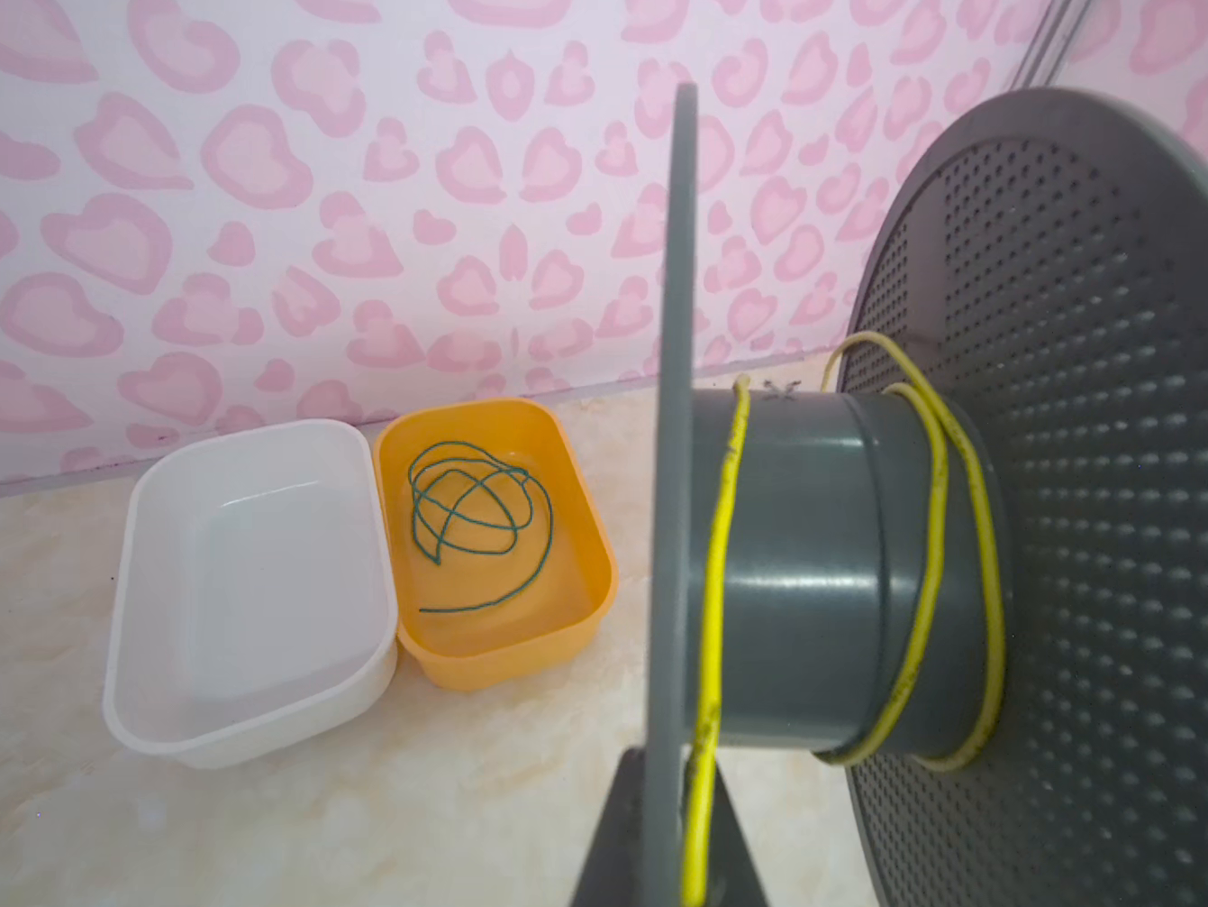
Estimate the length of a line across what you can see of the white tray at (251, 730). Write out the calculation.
Actual span ≈ 24.5 cm
Opposite edges: (215, 438), (264, 754)
Apparent span = √((264 - 215)² + (754 - 438)²) = 320 px
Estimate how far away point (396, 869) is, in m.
0.377
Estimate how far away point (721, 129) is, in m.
0.607
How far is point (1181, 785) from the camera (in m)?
0.073
